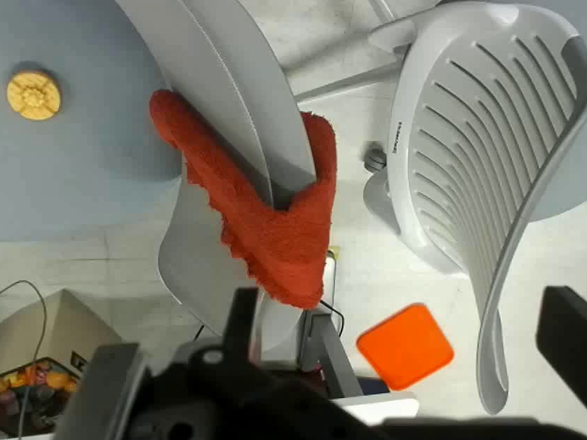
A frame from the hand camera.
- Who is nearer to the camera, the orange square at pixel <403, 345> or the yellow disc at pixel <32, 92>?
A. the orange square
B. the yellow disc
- B
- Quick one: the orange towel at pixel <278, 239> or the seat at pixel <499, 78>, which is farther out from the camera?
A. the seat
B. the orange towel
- A
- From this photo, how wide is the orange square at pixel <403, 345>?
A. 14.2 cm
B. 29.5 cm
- B
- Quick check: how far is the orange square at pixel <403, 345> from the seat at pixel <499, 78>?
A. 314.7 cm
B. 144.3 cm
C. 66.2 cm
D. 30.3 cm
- B
